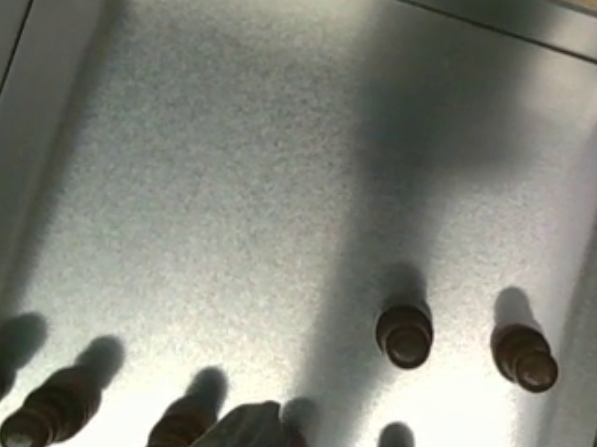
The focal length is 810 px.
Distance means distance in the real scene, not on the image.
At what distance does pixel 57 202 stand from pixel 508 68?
127 millimetres

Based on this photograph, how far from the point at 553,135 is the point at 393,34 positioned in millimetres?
53

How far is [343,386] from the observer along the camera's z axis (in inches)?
8.77

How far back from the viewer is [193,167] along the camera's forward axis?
0.737ft

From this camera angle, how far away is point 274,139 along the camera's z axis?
0.223m

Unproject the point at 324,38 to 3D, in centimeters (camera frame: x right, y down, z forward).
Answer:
(0.8, -5.1, 22.0)

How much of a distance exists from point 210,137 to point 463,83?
2.78 inches

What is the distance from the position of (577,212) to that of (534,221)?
0.013 m

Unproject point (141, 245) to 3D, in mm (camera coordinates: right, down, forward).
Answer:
(-41, 5, 226)

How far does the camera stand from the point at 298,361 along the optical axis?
0.734 feet

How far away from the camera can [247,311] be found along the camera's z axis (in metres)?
0.225

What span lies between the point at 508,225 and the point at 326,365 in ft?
0.205

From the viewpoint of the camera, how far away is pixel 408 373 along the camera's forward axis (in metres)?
0.221

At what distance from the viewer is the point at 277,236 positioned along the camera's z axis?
0.733ft

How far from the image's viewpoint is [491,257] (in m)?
0.218

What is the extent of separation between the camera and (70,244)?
0.228 metres

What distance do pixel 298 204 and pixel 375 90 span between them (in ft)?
0.123

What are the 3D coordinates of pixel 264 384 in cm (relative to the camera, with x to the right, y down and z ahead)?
(-0.8, 4.3, 22.5)
